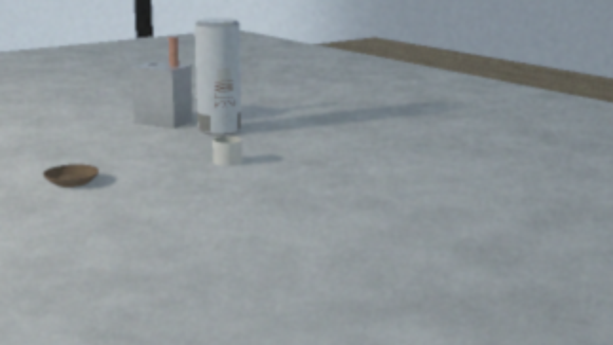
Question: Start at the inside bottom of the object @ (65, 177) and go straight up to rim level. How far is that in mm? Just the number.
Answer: 8

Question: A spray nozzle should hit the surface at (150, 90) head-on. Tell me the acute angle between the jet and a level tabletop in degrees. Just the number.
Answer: 0

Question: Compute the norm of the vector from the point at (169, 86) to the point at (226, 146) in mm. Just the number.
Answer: 187

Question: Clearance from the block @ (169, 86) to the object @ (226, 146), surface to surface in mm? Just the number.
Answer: 151

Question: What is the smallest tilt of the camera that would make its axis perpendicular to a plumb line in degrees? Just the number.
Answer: 17

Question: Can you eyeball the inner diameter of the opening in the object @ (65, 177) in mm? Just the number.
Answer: 53

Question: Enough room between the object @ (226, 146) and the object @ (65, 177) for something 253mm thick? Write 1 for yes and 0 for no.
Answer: 0

